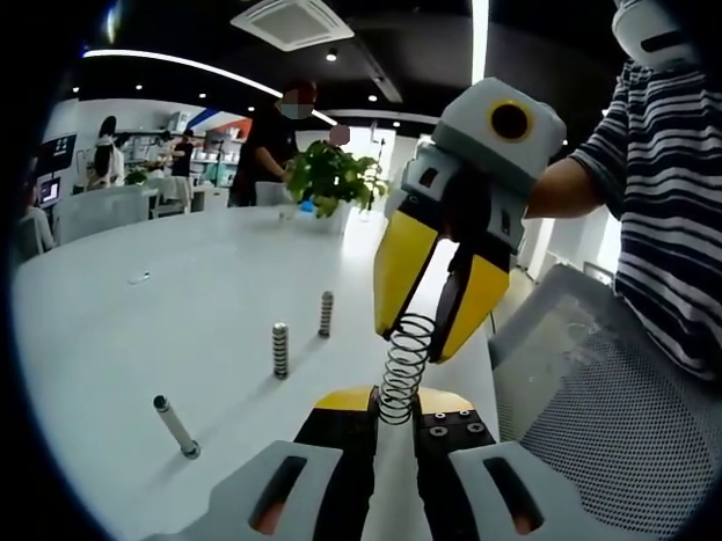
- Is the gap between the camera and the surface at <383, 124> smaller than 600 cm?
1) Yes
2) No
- 1) Yes
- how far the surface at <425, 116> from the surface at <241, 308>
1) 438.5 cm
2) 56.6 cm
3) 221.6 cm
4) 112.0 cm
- 1) 438.5 cm
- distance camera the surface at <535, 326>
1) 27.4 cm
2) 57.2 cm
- 1) 27.4 cm
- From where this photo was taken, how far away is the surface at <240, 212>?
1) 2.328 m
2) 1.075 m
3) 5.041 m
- 2) 1.075 m
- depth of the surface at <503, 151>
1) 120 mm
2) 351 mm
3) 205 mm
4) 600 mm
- 1) 120 mm
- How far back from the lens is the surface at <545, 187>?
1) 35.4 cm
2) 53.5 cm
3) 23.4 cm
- 3) 23.4 cm
